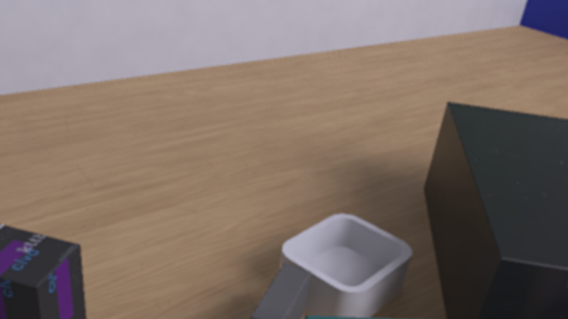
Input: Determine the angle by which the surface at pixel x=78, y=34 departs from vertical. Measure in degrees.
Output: roughly 0 deg
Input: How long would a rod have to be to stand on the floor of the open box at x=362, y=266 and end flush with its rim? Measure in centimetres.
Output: roughly 2.8 centimetres
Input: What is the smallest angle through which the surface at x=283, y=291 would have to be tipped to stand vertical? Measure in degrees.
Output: roughly 90 deg
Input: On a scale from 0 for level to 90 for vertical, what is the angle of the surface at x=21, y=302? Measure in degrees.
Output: roughly 90 deg
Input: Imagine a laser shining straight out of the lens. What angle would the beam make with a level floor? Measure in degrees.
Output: roughly 26 deg
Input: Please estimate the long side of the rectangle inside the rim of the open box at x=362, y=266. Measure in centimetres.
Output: roughly 7.6 centimetres
